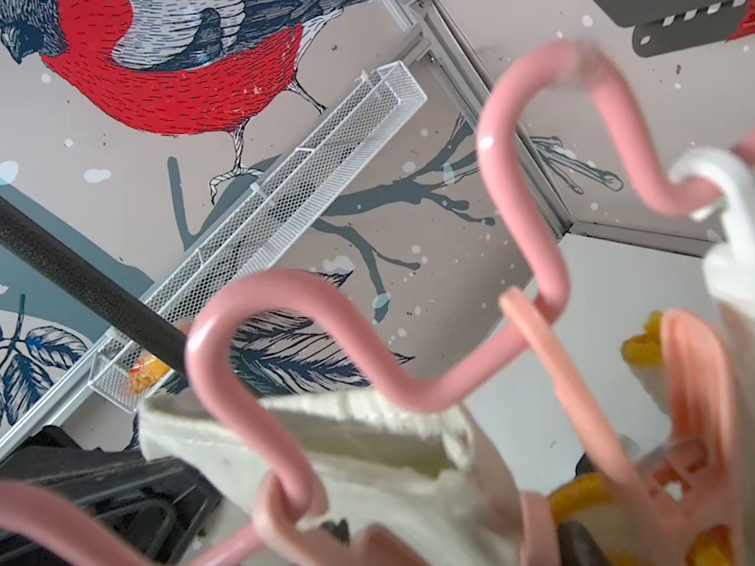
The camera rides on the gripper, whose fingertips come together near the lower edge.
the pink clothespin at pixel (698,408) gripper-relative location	right: 2.2 inches / up: 0.5 inches / forward: 0.8 inches
